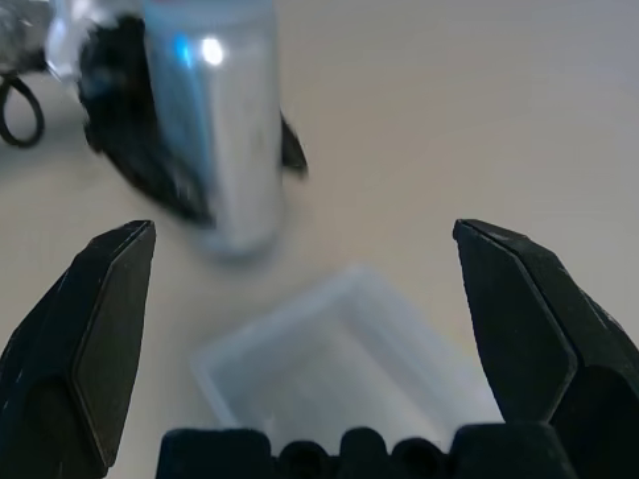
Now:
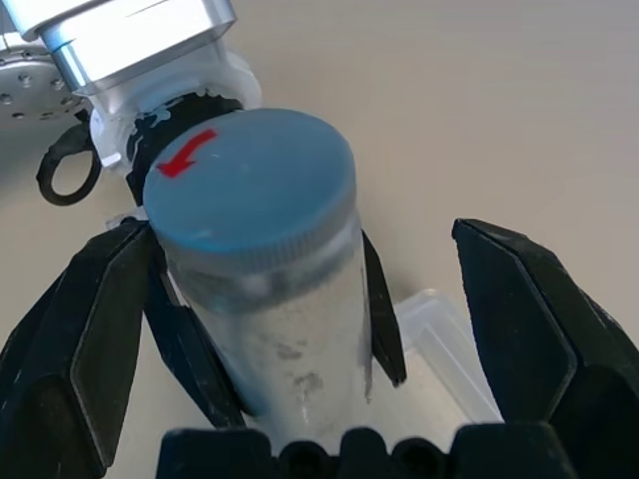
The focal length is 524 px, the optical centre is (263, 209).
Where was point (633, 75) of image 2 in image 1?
[531, 83]
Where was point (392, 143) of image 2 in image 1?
[327, 145]
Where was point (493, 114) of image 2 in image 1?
[414, 118]
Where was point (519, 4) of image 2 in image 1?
[433, 40]
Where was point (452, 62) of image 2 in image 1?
[377, 84]
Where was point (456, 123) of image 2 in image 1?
[382, 127]
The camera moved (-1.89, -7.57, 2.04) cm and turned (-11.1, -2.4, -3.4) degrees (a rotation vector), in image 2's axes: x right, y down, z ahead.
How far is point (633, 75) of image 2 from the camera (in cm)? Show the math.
Same point in image 1: (531, 83)
Lens distortion: small
With the camera's turn undone = (531, 83) rotated by (11.1, 2.4, 3.4) degrees = (590, -17)
Parallax in y = -17 - 75 = -92 px
Pixels from centre = -17 - 209 = -226 px
Depth = (focal length * move down - pixels from centre * move ahead) / parallax = (524 * (-7.57) - (-226) * 2.04) / (-92) = (-3966.68 - (-461.04)) / (-92) = -3505.64 / (-92) = 38.1 cm
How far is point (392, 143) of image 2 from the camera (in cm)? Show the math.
Same point in image 1: (327, 145)
Lens distortion: small
With the camera's turn undone = (327, 145) rotated by (11.1, 2.4, 3.4) degrees = (360, 42)
Parallax in y = 42 - 143 = -101 px
Pixels from centre = 42 - 209 = -167 px
Depth = (focal length * move down - pixels from centre * move ahead) / parallax = (524 * (-7.57) - (-167) * 2.04) / (-101) = (-3966.68 - (-340.68)) / (-101) = -3626 / (-101) = 35.9 cm
